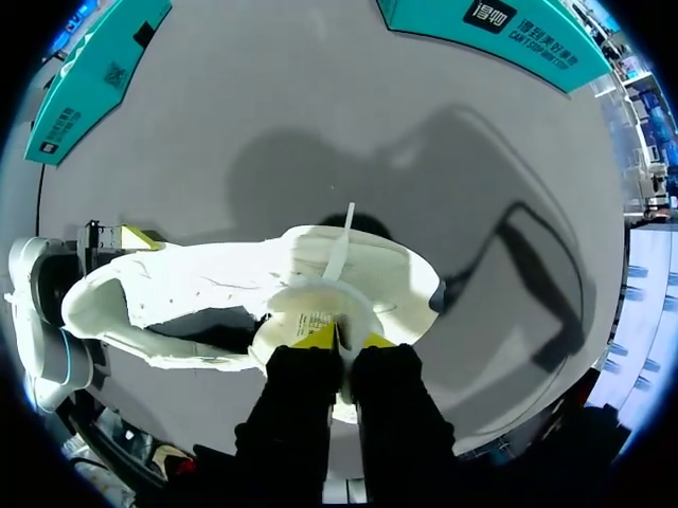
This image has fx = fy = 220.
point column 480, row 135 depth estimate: 17.7 centimetres
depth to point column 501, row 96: 17.4 centimetres
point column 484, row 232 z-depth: 18.3 centimetres
